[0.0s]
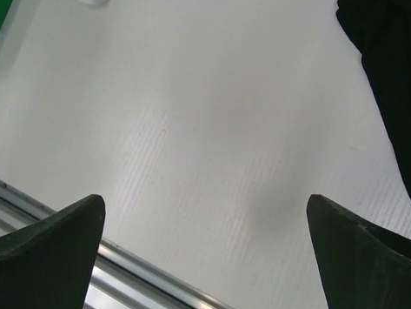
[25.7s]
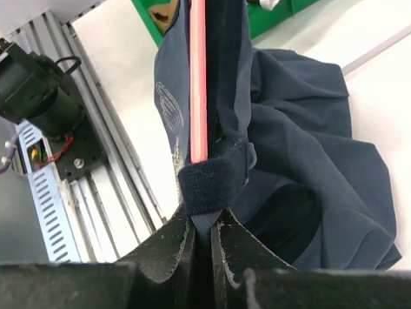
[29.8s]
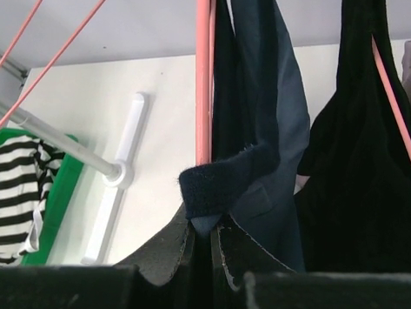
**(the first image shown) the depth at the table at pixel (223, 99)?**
Around 0.324 m

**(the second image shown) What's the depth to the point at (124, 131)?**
Around 0.485 m

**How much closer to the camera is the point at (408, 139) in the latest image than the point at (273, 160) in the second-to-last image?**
0.140 m

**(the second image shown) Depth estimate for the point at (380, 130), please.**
Around 0.370 m

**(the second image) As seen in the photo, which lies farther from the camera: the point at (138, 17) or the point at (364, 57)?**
The point at (138, 17)

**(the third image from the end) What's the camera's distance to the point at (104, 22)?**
Around 0.373 m

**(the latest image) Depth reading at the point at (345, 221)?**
Around 0.350 m

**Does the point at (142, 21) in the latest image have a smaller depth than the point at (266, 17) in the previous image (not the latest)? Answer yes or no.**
No

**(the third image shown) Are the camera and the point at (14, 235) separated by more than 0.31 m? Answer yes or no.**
Yes

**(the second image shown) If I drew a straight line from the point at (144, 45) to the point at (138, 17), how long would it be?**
Around 0.076 m

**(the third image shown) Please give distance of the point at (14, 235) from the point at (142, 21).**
Around 0.507 m

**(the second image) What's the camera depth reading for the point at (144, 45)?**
Around 0.554 m

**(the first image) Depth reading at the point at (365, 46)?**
Around 0.281 m

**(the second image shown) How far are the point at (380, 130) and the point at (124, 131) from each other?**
Around 0.328 m

